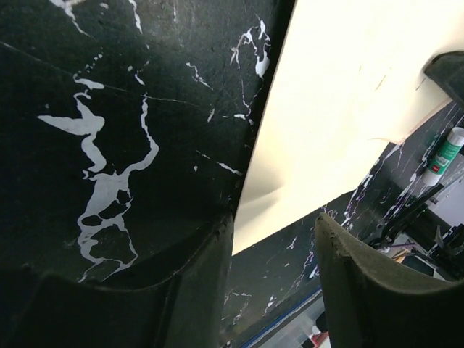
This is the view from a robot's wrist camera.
L/R of the pale sheet near (354, 96) w.r.t. gripper: right
L/R of the green-labelled glue stick near (458, 135) w.r.t. gripper: right
forward end effector travel left to the pale sheet near (354, 96) (inches): 1.9
the green-labelled glue stick near (458, 135) observed depth (inches): 13.6
